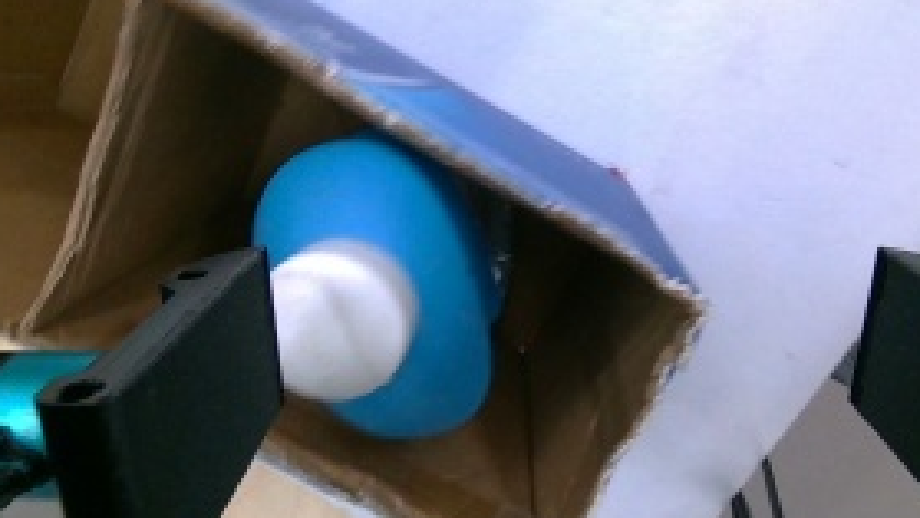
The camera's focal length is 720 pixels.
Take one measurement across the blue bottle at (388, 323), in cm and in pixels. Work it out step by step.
Actual size ~ 7.8 cm
Edge pixels: (350, 139), (412, 436)
Size in pixels = sqrt((412 - 350)**2 + (436 - 139)**2) = 303 px
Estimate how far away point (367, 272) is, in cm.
14.4
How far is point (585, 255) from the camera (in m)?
0.335
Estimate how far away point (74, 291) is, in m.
0.185
